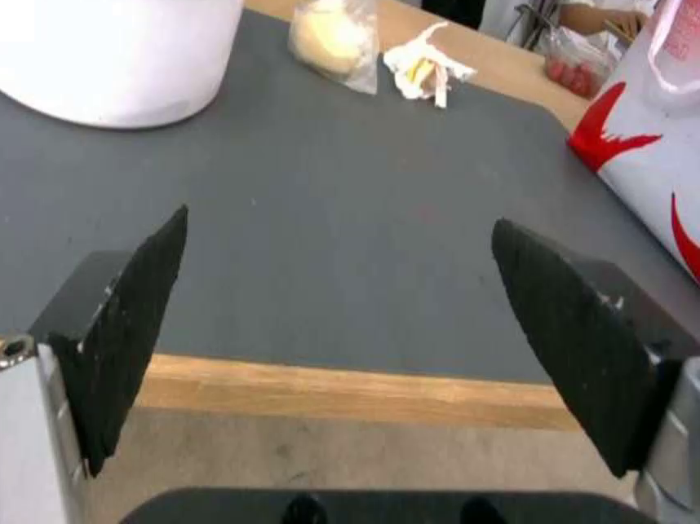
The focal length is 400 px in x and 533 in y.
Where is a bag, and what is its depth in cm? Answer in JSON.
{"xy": [334, 29], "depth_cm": 41.8}
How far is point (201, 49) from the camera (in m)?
0.283
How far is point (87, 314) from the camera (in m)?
0.081
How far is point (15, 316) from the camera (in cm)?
18.4
